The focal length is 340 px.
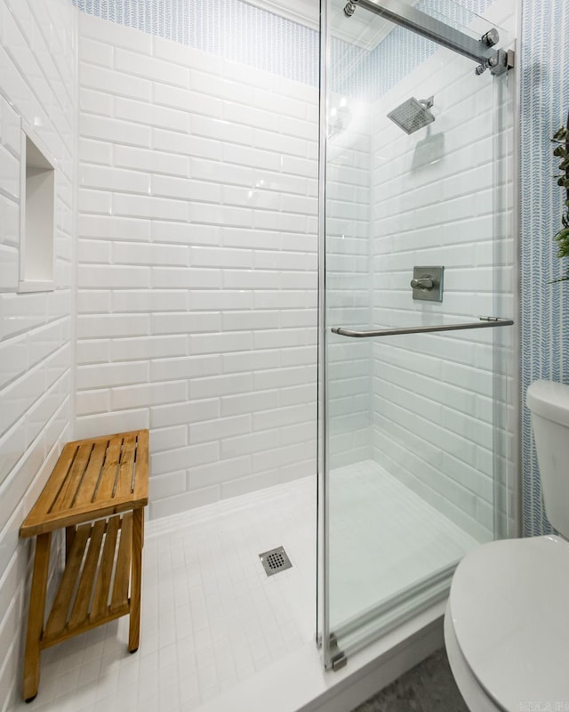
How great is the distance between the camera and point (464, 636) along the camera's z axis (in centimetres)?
69

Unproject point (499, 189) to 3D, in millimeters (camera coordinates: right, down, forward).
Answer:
(780, -606, 1241)

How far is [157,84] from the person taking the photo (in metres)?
1.50

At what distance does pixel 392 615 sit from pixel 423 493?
398mm

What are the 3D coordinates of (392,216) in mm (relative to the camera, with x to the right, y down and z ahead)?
(342, -440, 1080)

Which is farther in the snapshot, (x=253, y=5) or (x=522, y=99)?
(x=253, y=5)

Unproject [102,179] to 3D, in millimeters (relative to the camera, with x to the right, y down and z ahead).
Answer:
(-764, -742, 1436)

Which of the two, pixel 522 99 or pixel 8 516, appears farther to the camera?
pixel 522 99

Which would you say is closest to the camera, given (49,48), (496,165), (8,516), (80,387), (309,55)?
(8,516)

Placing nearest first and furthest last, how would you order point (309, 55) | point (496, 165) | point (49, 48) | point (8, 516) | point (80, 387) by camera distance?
point (8, 516) < point (49, 48) < point (496, 165) < point (80, 387) < point (309, 55)

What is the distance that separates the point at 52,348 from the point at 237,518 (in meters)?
1.12

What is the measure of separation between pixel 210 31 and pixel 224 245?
96 centimetres

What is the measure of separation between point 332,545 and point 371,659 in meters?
0.33

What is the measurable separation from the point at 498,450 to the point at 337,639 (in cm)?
87

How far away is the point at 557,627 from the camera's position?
697 mm

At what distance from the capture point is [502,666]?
63 cm

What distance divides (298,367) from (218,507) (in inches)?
32.8

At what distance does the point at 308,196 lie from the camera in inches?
72.1

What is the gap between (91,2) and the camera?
1.38 m

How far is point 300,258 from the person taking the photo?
1836mm

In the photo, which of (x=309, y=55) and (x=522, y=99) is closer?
(x=522, y=99)

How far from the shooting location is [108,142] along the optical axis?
144 centimetres

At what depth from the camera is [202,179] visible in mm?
1602
